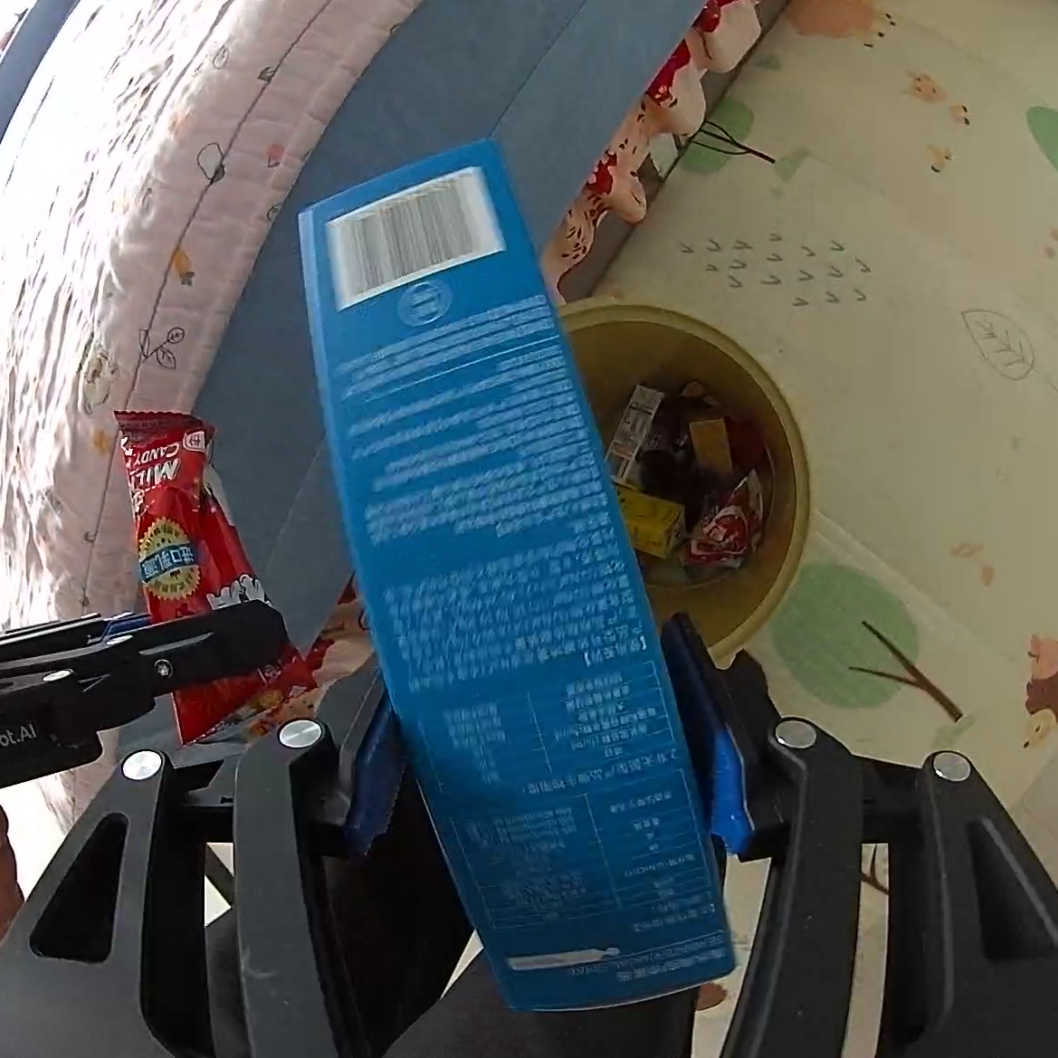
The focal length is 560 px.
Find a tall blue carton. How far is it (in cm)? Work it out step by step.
Location: (490, 515)
Opposite edges: (372, 631), (632, 550)
Span in pixels = √((632 - 372)² + (631 - 550)²) = 272 px
Actual span ≈ 4.4 cm
Distance from the camera = focal length · actual span / span in pixels = 560 · 4.4 / 272 = 9.1 cm
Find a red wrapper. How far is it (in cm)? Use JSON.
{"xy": [184, 532], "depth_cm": 14.0}
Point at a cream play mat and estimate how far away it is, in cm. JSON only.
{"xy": [950, 290], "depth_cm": 49.1}
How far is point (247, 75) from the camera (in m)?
0.206
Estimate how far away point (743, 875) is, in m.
0.612
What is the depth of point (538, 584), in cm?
8.5
